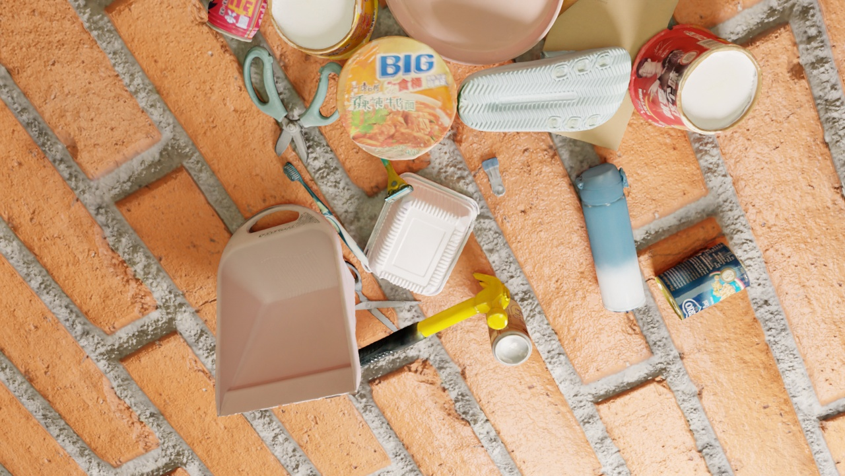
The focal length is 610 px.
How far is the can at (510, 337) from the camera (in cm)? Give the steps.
Edges: (508, 304), (527, 360)
Actual size ≈ 8.8 cm
Apparent size = √((527 − 508)² + (360 − 304)²) = 59 px
Distance = focal length × actual size / apparent size = 610 × 8.8 / 59 = 91.0 cm
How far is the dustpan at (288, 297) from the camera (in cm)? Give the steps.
Edges: (288, 204), (288, 404)
Actual size ≈ 28.1 cm
Apparent size = 404 − 204 = 200 px
Distance = focal length × actual size / apparent size = 610 × 28.1 / 200 = 85.7 cm
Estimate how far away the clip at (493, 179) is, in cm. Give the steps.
Edges: (488, 158), (500, 196)
Actual size ≈ 5.7 cm
Apparent size = √((500 − 488)² + (196 − 158)²) = 40 px
Distance = focal length × actual size / apparent size = 610 × 5.7 / 40 = 86.9 cm
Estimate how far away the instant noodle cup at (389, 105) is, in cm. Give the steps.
Edges: (394, 35), (394, 160)
Actual size ≈ 16.4 cm
Apparent size = 160 − 35 = 125 px
Distance = focal length × actual size / apparent size = 610 × 16.4 / 125 = 80.0 cm
